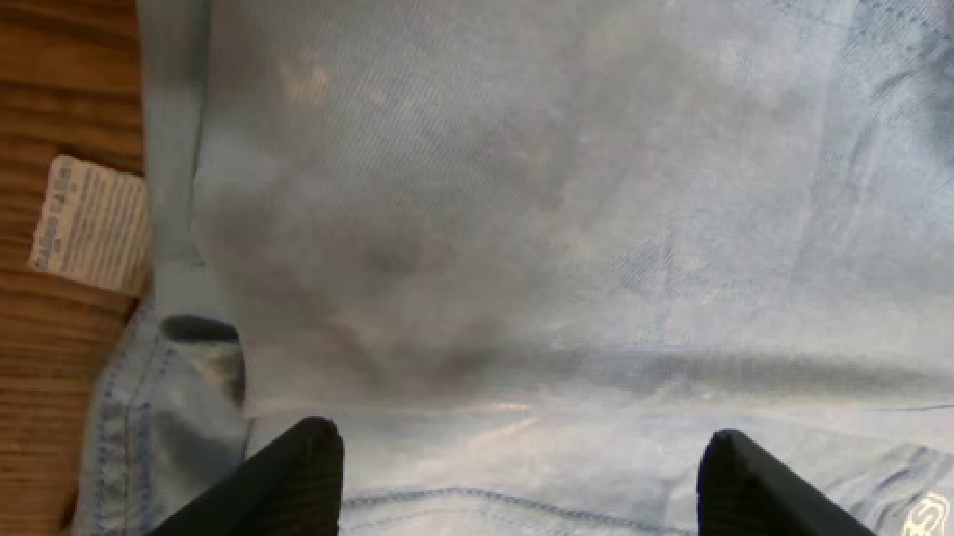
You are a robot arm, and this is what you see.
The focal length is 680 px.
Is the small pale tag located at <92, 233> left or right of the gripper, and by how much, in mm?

It's 87 mm left.

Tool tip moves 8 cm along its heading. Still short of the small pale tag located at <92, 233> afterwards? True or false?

false

